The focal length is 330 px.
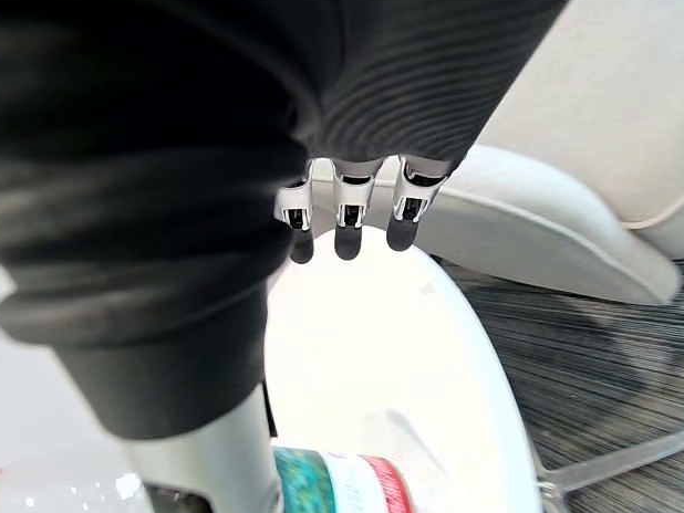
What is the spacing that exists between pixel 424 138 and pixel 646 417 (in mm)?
690

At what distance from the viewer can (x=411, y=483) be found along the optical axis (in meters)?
0.19

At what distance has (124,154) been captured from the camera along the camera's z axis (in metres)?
0.04

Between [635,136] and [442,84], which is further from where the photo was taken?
[635,136]

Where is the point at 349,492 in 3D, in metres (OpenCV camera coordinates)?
(0.004, 0.115, 0.158)

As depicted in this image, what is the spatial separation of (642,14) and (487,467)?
421mm

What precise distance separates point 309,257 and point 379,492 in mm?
126

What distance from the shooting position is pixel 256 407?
0.232 feet

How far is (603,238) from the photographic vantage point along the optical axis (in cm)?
35.0

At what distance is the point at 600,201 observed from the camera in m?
0.34

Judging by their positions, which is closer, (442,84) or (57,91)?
(57,91)

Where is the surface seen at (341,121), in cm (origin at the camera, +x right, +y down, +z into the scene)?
(0.0, -2.8, 7.1)

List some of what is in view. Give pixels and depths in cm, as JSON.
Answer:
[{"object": "bottle", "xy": [339, 488], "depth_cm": 15.8}]

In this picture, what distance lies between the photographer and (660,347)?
537 mm

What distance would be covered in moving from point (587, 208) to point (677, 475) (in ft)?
1.48

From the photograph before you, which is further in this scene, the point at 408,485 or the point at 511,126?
the point at 511,126

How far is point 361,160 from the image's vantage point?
8.8cm

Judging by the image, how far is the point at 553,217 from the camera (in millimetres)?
325
